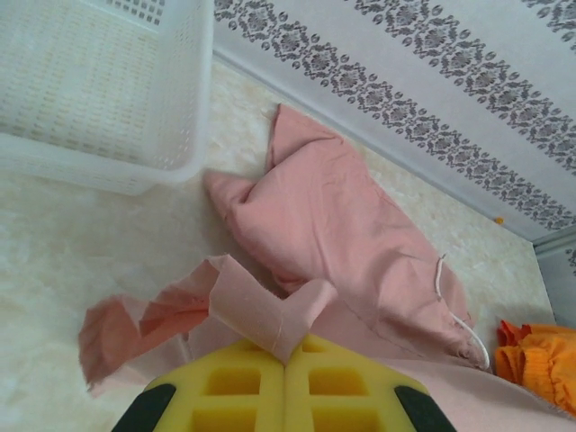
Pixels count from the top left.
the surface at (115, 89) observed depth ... 43.6 cm.
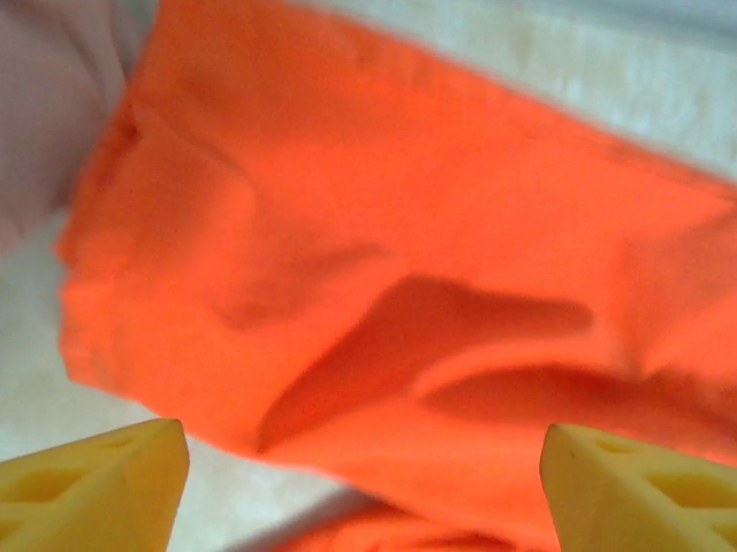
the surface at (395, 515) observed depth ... 22.8 cm.
